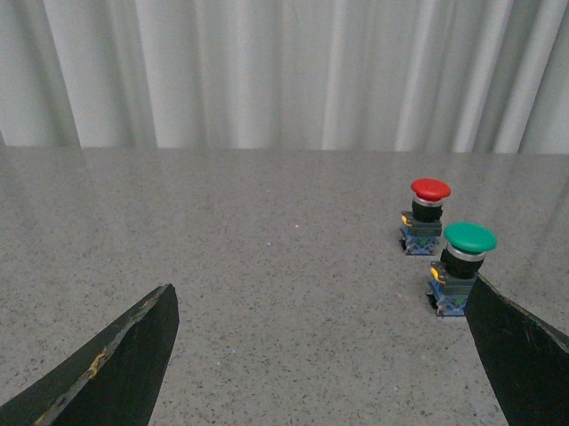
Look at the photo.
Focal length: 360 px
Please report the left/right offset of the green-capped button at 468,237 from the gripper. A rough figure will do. Right: 0.14 m
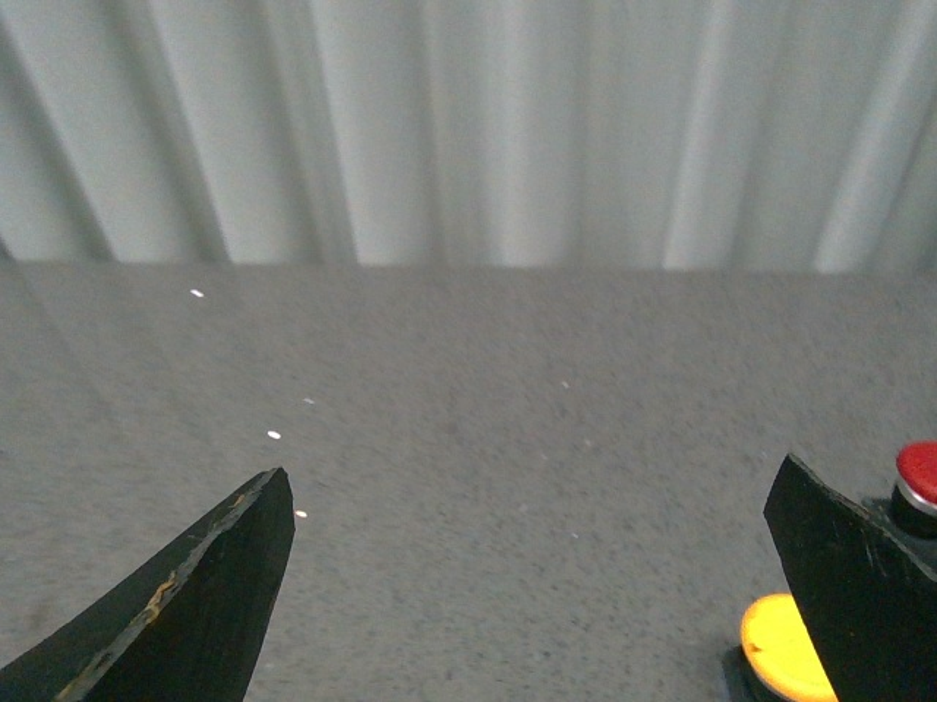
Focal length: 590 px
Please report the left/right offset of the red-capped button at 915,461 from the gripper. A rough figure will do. Right: 0.20 m
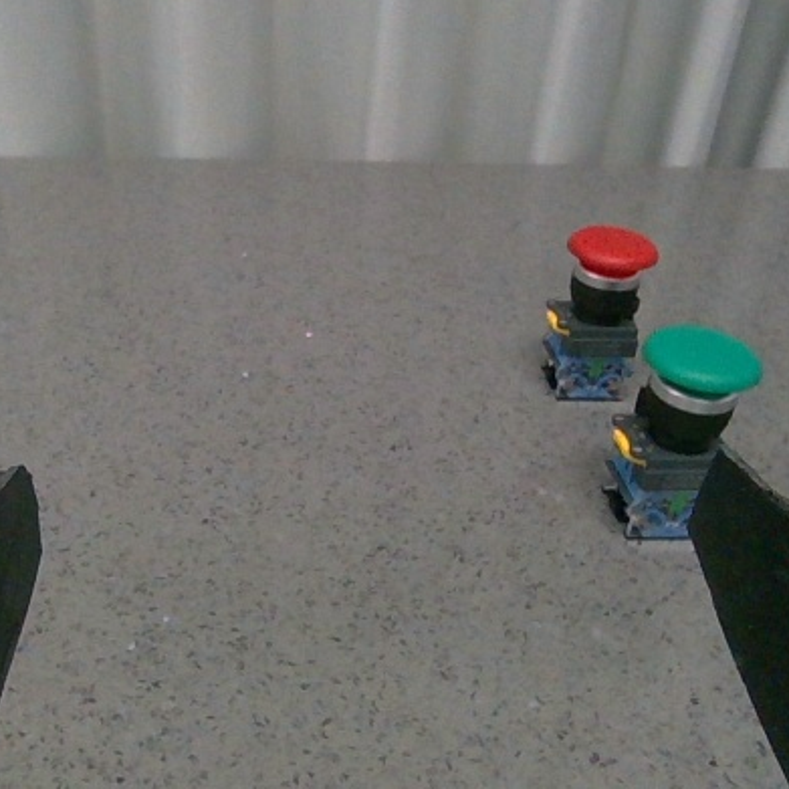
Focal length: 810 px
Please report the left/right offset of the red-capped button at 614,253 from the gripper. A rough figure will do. Right: 0.14 m
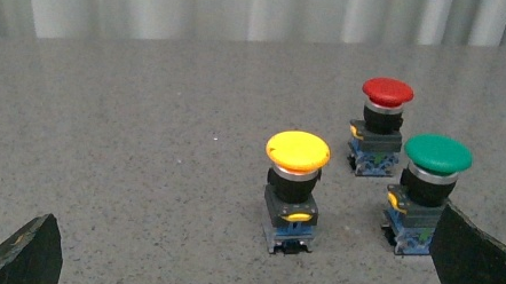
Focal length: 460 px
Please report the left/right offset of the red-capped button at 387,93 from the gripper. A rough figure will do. Right: 0.14 m
